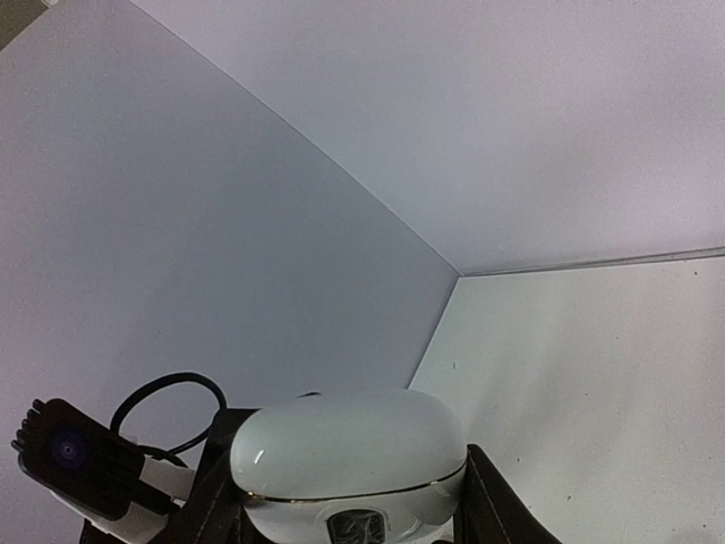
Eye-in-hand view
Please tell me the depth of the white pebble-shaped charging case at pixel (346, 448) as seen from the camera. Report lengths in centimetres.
about 7.3 centimetres

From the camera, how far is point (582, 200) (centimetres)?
about 47.4 centimetres

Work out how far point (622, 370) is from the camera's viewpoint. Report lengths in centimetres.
about 41.4 centimetres

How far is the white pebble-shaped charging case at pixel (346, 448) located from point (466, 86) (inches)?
about 17.8 inches

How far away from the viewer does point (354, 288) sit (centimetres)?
about 69.4 centimetres

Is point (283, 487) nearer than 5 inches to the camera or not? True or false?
true

